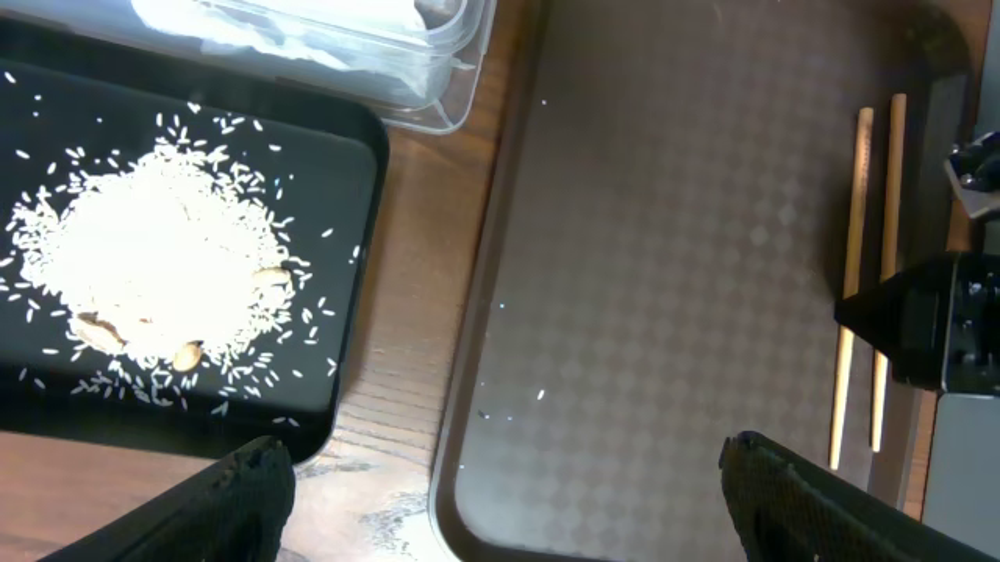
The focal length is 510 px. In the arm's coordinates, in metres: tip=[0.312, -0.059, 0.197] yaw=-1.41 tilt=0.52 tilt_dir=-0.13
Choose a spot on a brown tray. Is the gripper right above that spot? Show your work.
Brown tray: pixel (647, 345)
Where the gripper would land: (443, 353)
Gap right in the image ≈ 0.126 m
Gap up in the image ≈ 0.004 m
Image right, in the arm's axes = (cos(yaw), sin(yaw)) = (cos(-1.41), sin(-1.41)) = (0.160, -0.987)
Image up, in the arm's axes = (-sin(yaw), cos(yaw)) = (0.987, 0.160)
Move = gap right · image right + gap up · image up = 0.126 · (0.160, -0.987) + 0.004 · (0.987, 0.160) = (0.024, -0.124) m
New position = tip + move = (0.312, -0.059) + (0.024, -0.124) = (0.336, -0.183) m
Length of the move = √(0.024² + (-0.124)²) = 0.126 m
Lined up (within 0.02 m)? 0.126 ≥ 0.02, so no
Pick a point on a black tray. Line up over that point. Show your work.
Black tray: pixel (105, 85)
Where the gripper would land: (443, 353)
Gap right in the image ≈ -0.184 m
Gap up in the image ≈ 0.144 m
Image right, in the arm's axes = (cos(yaw), sin(yaw)) = (cos(-1.41), sin(-1.41)) = (0.160, -0.987)
Image up, in the arm's axes = (-sin(yaw), cos(yaw)) = (0.987, 0.160)
Move = gap right · image right + gap up · image up = -0.184 · (0.160, -0.987) + 0.144 · (0.987, 0.160) = (0.113, 0.205) m
New position = tip + move = (0.312, -0.059) + (0.113, 0.205) = (0.425, 0.146) m
Length of the move = √(0.113² + 0.205²) = 0.234 m
Lined up before moving (within 0.02 m)? 0.234 ≥ 0.02, so no
